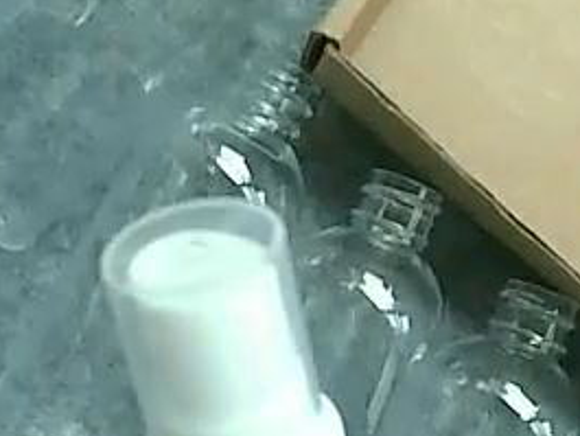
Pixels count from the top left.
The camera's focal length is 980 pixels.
Query: Q: distance between the spot at pixel (5,14) and the spot at pixel (20,147) in cm? A rough figure will do.
Result: Roughly 3 cm in a straight line.
Query: what's the real distance the spot at pixel (537,323) to the spot at pixel (335,237)
Measure in cm. A rough figure will do.
Result: ~6 cm
Query: Can you measure the spot at pixel (73,20) to the spot at pixel (528,25) in cm? A rough figure will do.
Result: They're about 11 cm apart.
Query: Estimate how far from the lens the spot at pixel (5,14) is. Measure in cm. A rough figure will do.
Result: Approximately 25 cm.
Query: How far does the spot at pixel (20,147) lie from the point of view of this shot in cm? A rough figure will do.
Result: Approximately 25 cm.
Query: Need depth of the spot at pixel (392,165) from the camera. Measure in cm. A rough figure will do.
Result: 26 cm from the camera.
